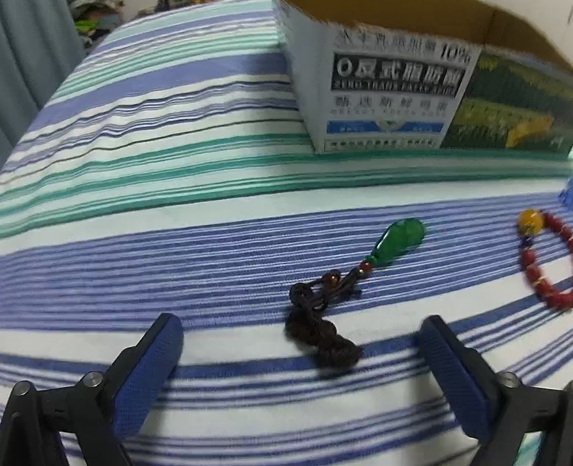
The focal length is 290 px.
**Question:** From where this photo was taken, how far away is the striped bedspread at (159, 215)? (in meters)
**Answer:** 0.144 m.

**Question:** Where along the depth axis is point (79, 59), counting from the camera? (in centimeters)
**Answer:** 113.1 cm.

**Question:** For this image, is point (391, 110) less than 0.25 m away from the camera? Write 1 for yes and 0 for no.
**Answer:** 1

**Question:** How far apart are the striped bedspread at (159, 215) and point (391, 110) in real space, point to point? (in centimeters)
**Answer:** 13.7 cm.

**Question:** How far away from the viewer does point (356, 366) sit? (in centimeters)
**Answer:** 10.4 cm.

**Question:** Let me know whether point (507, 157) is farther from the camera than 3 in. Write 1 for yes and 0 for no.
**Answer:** 1

